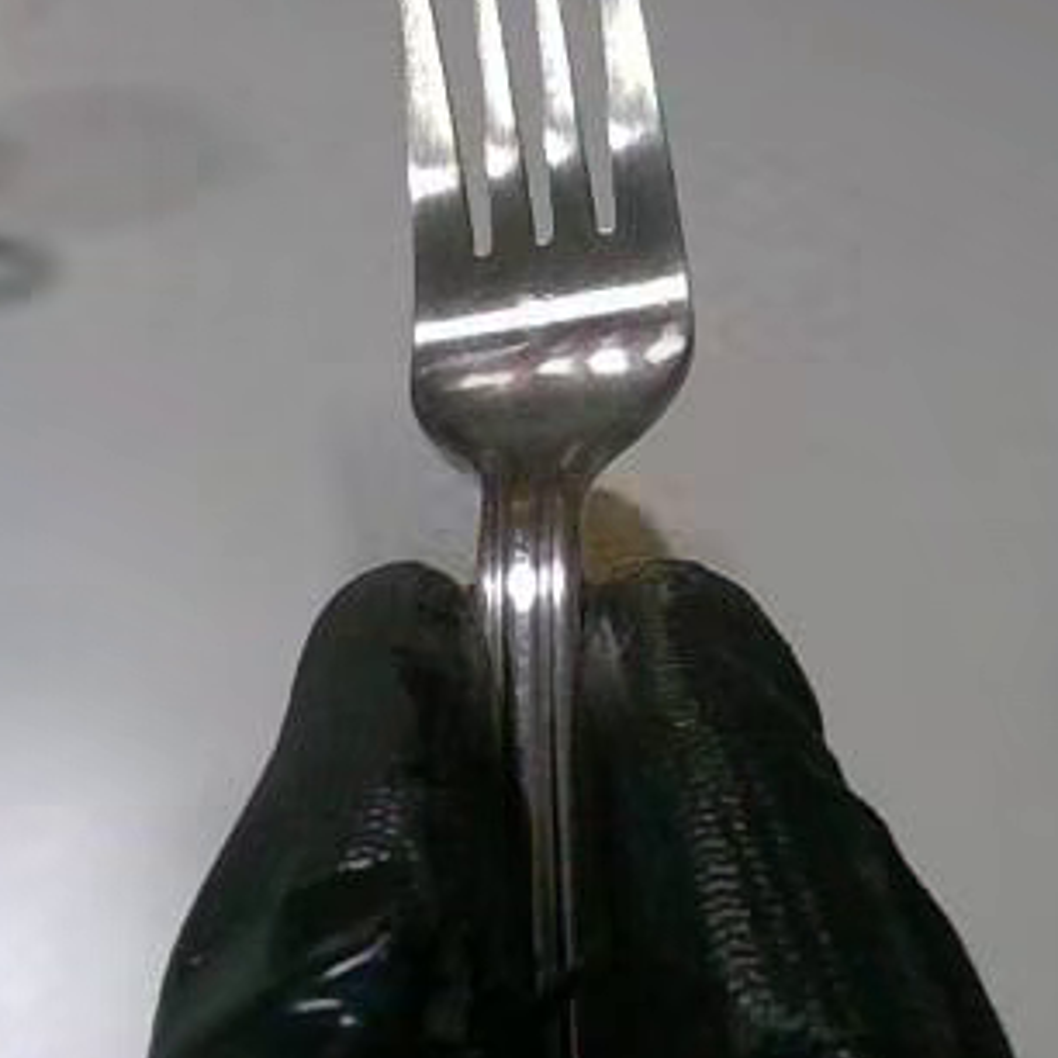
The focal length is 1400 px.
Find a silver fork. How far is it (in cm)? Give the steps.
Pixel: (551, 340)
Endpoints: (420, 415), (665, 406)
Size in the image = sqrt((665 - 420)^2 + (415 - 406)^2) = 245 px
Real size ≈ 2.0 cm
Depth = focal length * real size / size in the image = 1400 * 2.0 / 245 = 11.4 cm
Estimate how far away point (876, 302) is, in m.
0.310
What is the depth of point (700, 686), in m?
0.078
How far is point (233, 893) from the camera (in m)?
0.070
